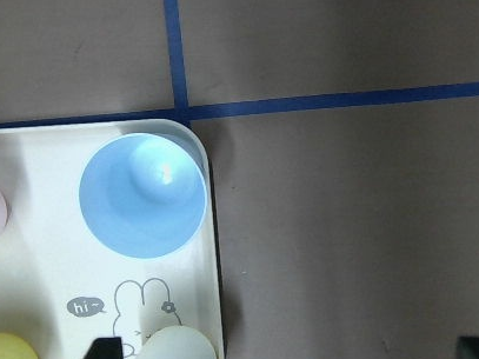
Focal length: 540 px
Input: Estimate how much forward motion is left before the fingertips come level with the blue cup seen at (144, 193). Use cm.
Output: 23.9 centimetres
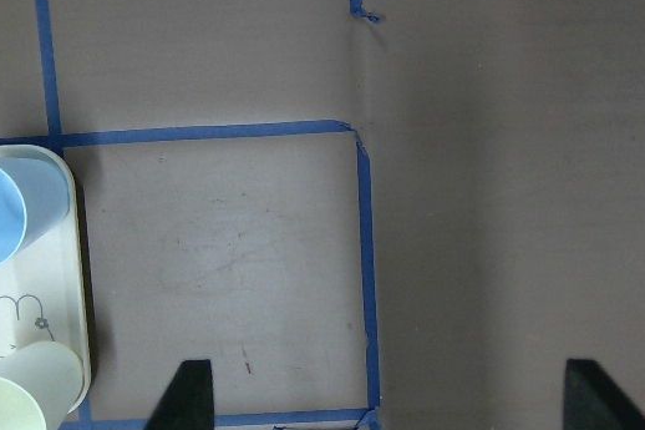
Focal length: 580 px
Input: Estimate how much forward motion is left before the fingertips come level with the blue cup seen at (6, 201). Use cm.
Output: 29.9 centimetres
